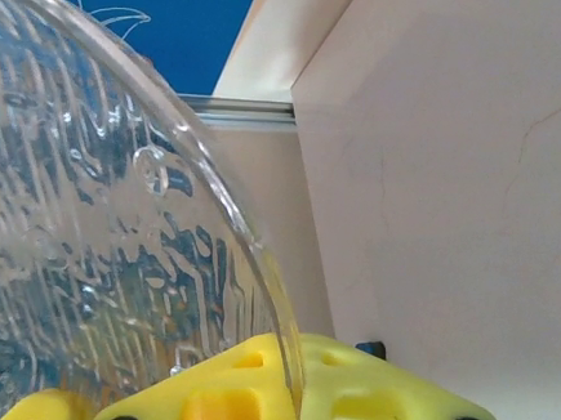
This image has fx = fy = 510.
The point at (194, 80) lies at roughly 79.0cm from the camera.
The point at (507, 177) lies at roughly 42.9cm from the camera.
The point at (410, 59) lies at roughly 54.6cm from the camera.
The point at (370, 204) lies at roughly 63.2cm from the camera.
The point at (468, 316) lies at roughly 47.8cm from the camera.
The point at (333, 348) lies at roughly 8.6cm from the camera.
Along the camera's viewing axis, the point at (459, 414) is 6.6cm out.
